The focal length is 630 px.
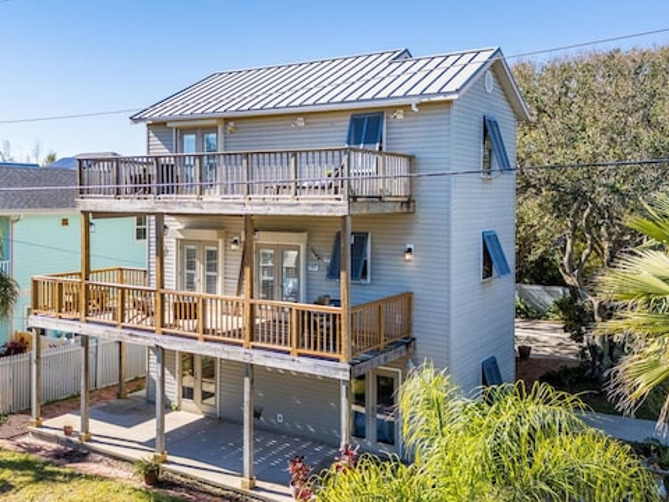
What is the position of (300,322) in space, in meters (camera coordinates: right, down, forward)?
(-0.67, 1.41, 12.26)

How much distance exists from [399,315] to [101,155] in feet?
27.6

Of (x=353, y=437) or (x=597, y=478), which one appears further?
(x=353, y=437)

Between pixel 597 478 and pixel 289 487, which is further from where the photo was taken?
pixel 289 487

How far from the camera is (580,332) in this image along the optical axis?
19875mm

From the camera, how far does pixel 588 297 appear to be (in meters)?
18.9

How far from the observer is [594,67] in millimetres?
22368

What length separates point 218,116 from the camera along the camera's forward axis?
51.3 ft

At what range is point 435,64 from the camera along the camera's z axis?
14.8m

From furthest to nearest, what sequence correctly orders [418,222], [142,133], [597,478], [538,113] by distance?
[538,113] > [142,133] > [418,222] > [597,478]

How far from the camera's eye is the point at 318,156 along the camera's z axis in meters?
13.8

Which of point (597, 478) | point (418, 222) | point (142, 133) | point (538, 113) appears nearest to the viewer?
point (597, 478)

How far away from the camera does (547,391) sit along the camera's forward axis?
5782mm

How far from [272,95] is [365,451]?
29.2 feet

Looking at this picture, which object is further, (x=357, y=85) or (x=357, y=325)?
(x=357, y=85)

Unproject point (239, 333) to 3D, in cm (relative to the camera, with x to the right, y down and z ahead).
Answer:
(-209, 181, 1362)

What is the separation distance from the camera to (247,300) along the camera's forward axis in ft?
41.5

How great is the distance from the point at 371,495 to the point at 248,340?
8.24 m

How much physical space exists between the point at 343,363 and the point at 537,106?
1476 centimetres

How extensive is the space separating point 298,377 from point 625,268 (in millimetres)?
9069

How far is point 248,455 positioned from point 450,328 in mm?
4931

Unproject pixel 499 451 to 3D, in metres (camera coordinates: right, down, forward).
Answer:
(1.26, 1.53, 4.80)

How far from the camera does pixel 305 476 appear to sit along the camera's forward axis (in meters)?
11.6
